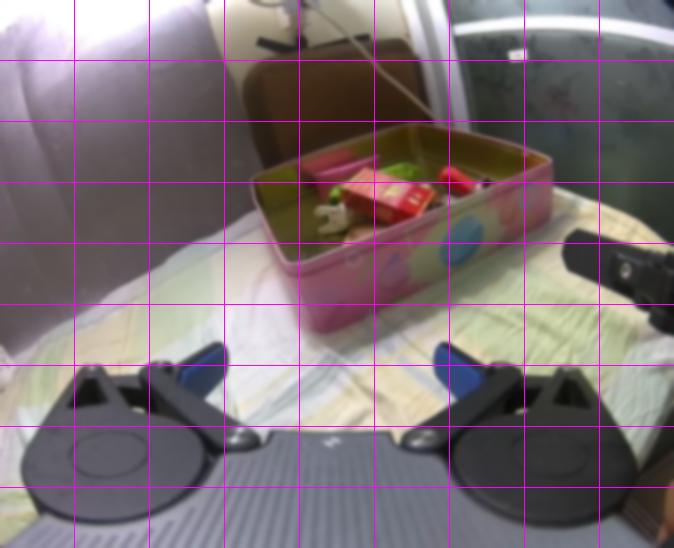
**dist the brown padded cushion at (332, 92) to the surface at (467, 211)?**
The distance is about 38 cm.

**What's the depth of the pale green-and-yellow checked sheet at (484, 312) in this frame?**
23 cm.

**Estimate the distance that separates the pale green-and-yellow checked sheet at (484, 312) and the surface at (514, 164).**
Close to 23 cm.

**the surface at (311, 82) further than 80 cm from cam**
no

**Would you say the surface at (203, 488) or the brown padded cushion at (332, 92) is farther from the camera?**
That's the brown padded cushion at (332, 92).

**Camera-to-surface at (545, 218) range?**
Its depth is about 29 cm.

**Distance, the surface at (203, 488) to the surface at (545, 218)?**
Best guess: 38 cm.

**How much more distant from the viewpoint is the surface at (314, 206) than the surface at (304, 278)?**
Just about 25 cm.

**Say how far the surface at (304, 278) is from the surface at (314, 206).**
I'd say 27 cm.

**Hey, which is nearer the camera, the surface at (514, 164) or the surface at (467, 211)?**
Looks like the surface at (467, 211).

